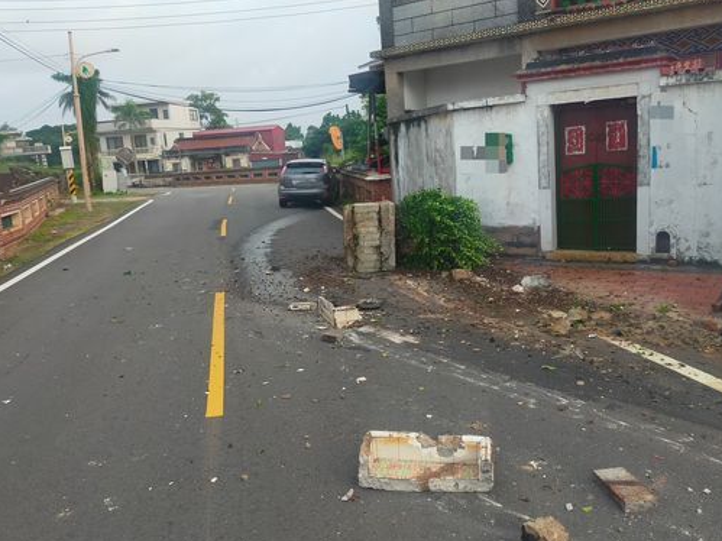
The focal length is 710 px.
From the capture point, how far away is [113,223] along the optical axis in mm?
20824

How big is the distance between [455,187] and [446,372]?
21.1 feet

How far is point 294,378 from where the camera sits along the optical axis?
6017 mm

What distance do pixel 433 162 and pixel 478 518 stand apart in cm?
945

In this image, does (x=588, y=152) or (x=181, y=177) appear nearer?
(x=588, y=152)

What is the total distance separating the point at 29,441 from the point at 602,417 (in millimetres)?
3979

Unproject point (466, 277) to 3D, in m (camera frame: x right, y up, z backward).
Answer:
(1.46, -0.09, -9.85)

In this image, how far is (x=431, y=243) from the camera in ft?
34.1

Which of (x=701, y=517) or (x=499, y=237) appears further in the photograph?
(x=499, y=237)

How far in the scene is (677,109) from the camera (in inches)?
377

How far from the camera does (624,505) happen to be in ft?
12.3

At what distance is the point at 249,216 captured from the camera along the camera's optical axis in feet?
68.8

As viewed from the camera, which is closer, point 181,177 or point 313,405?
point 313,405

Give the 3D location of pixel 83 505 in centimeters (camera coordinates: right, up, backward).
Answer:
(-155, -131, -398)

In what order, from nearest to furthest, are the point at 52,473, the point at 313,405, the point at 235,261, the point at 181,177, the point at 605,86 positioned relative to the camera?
the point at 52,473 < the point at 313,405 < the point at 605,86 < the point at 235,261 < the point at 181,177

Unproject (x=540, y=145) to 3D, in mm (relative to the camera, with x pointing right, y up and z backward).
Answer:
(2726, 1901, -10858)

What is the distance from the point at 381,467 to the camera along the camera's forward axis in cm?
416

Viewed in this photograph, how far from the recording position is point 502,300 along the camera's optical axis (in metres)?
8.74

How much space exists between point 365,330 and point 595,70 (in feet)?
17.8

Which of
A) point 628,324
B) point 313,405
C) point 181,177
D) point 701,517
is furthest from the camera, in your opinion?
point 181,177

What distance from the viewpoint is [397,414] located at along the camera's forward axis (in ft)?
16.8

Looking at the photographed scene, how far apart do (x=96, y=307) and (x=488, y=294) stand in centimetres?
503

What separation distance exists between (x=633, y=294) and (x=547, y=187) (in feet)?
9.31
